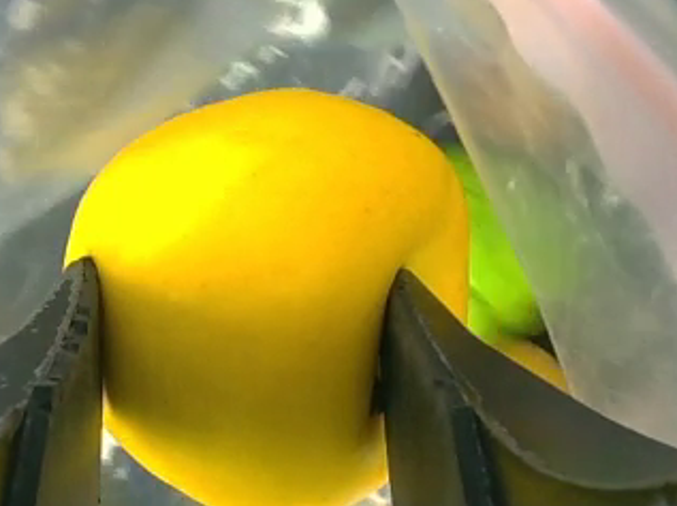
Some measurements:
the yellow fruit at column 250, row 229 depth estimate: 129 mm
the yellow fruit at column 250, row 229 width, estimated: 53 mm
